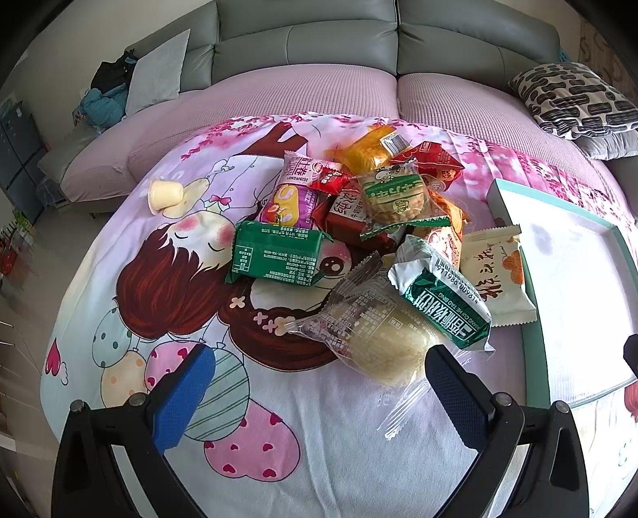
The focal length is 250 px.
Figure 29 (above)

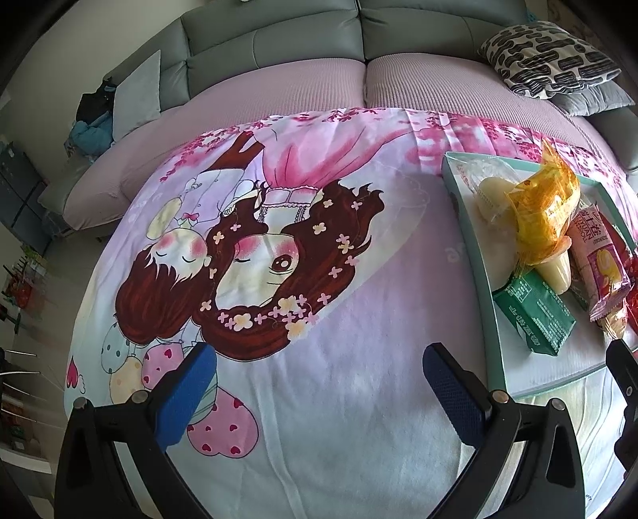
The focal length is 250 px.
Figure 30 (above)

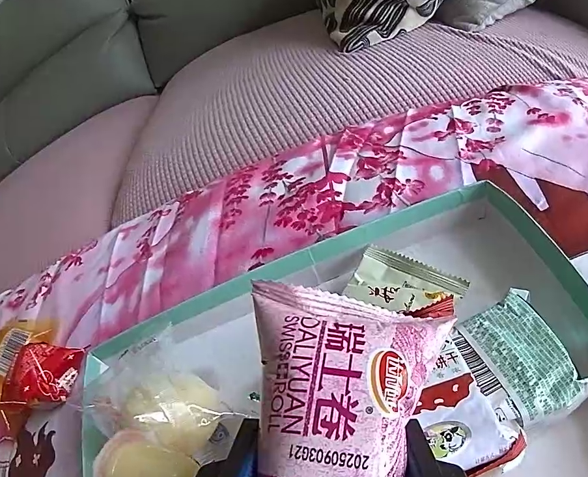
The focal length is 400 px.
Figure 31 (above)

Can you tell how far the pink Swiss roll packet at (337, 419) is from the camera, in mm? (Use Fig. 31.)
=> 88 mm
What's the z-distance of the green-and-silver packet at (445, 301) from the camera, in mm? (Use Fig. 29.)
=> 111 mm
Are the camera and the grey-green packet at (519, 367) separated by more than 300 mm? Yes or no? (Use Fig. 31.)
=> no
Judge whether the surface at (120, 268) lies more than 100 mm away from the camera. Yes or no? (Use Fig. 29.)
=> yes
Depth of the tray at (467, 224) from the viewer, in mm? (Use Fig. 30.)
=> 174 mm
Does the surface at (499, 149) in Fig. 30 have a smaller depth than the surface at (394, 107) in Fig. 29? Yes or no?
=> yes
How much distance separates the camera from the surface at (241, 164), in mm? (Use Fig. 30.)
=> 292 mm
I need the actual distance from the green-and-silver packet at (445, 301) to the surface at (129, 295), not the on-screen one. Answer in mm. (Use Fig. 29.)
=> 262 mm
